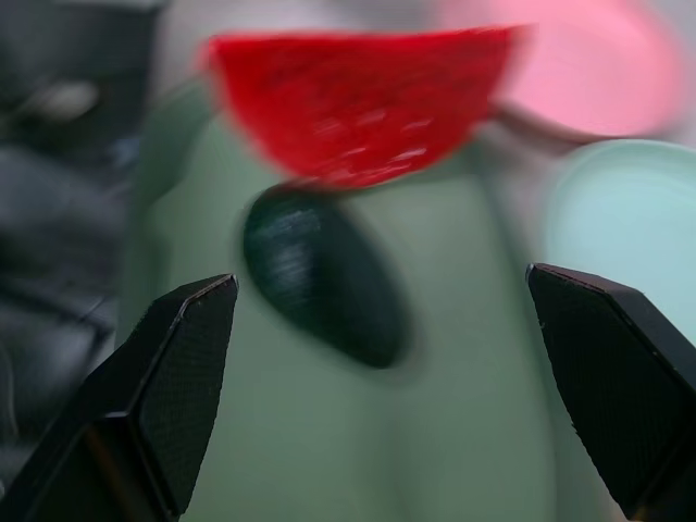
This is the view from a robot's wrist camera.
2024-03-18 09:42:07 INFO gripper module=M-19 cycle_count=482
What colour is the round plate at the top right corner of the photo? The plate at the top right is pink.
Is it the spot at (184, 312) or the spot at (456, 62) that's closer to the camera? Checking the spot at (184, 312) against the spot at (456, 62), the one with less depth is the spot at (184, 312).
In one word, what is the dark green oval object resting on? Tray
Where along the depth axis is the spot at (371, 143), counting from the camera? The spot at (371, 143) lies at roughly 218 millimetres from the camera.
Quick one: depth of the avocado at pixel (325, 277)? The z-distance from the camera to the avocado at pixel (325, 277) is 172 millimetres.
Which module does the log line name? The log line names module M-19.
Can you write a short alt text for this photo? A blurry view between two black gripper fingers of a dark green oval object and a red half-round piece on a green tray, with pink and pale aqua plates beside it.
